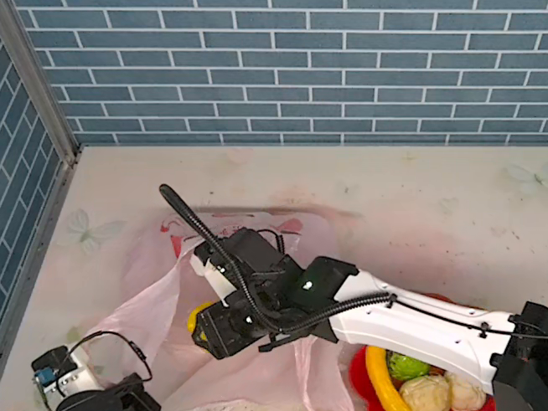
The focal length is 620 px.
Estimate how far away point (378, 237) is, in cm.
108.7
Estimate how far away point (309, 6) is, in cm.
102.8
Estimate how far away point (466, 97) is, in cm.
118.0
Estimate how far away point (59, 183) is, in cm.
123.6
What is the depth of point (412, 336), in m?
0.580
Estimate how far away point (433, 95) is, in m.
1.179
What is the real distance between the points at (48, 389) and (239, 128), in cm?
70.1
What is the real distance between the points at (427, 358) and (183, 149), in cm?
80.8
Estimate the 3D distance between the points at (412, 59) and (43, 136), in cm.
72.3
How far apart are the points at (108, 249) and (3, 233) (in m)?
0.171
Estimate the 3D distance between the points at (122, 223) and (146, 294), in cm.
39.7
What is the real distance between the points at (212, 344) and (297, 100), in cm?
56.4
